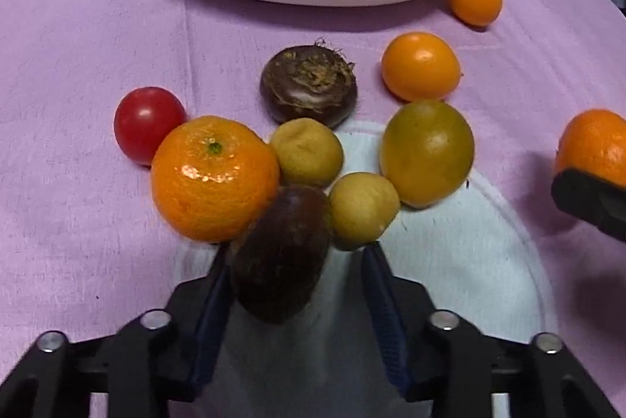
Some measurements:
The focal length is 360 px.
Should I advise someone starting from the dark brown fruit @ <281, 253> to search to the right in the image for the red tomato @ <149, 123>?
no
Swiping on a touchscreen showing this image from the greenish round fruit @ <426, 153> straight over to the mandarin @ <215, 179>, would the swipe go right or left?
left
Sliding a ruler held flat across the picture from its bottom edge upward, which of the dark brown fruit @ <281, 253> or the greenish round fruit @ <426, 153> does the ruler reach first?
the dark brown fruit
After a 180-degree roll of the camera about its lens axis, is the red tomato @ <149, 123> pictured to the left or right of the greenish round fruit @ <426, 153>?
right
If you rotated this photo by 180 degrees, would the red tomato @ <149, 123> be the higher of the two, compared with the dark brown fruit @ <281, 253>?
no
